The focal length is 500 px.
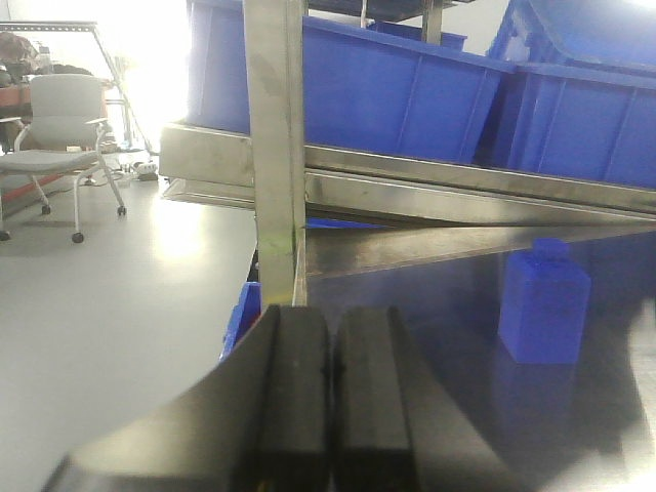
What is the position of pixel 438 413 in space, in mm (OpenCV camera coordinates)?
(18, 29, 77)

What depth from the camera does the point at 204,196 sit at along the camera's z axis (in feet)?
2.288

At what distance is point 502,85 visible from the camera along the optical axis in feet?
2.469

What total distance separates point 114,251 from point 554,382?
2506mm

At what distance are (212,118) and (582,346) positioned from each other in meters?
0.525

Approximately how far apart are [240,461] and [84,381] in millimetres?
1702

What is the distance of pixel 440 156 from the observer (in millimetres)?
766

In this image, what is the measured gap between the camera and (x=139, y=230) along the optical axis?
287.3cm

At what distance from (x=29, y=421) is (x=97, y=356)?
1.067ft

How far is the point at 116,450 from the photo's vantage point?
0.203 feet

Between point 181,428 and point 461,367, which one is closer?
point 181,428

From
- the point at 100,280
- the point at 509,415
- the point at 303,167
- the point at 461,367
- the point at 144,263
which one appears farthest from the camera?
the point at 144,263

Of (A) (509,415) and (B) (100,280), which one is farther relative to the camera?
(B) (100,280)

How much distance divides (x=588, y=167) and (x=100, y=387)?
1422 millimetres

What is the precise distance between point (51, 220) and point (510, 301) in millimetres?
3140

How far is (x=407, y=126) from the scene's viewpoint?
0.743 metres

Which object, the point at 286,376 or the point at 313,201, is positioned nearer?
the point at 286,376

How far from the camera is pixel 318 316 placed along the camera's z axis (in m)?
0.107

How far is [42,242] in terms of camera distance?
268.9 centimetres

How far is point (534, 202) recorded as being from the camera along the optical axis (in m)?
0.681

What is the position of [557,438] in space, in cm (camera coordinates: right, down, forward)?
(14.1, 12.6, 29.9)

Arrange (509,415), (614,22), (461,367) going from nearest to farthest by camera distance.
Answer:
1. (509,415)
2. (461,367)
3. (614,22)

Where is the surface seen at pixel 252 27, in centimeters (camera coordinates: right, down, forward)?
(-7.1, -22.0, 57.0)
